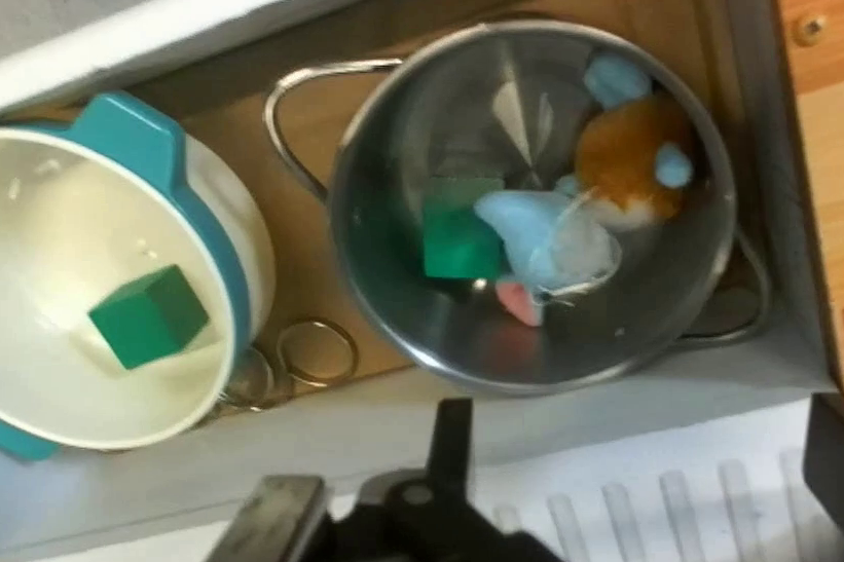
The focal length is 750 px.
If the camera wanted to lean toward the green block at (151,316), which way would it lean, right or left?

left

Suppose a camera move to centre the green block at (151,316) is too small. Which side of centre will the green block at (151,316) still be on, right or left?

left

